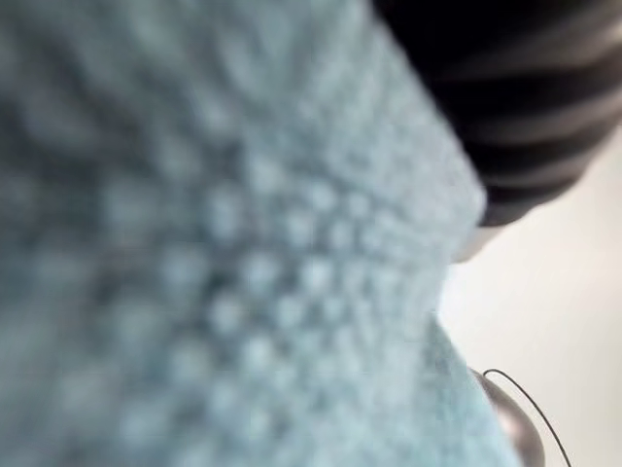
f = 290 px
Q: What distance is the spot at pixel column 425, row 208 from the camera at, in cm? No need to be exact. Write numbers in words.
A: Seven centimetres.
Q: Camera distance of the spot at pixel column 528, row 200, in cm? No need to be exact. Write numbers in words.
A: Nine centimetres.
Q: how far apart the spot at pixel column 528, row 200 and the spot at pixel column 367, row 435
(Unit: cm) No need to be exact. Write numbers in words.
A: Eight centimetres.
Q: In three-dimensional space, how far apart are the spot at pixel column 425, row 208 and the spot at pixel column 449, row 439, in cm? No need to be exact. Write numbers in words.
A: Five centimetres.
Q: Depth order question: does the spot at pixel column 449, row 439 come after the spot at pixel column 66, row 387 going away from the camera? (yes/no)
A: Yes.
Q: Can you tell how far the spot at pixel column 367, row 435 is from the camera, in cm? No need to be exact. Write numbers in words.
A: Five centimetres.
